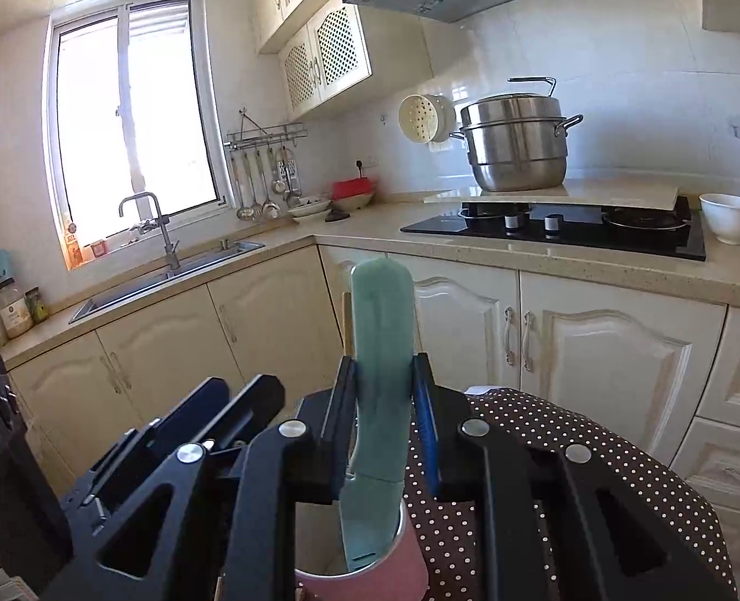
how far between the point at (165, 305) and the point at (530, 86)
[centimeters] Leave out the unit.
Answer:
138.1
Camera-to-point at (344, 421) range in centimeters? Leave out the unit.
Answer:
8.5
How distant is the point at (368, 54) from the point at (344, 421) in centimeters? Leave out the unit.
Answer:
125.0
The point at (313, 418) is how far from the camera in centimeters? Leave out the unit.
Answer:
8.6
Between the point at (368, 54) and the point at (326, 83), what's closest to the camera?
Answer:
point at (368, 54)
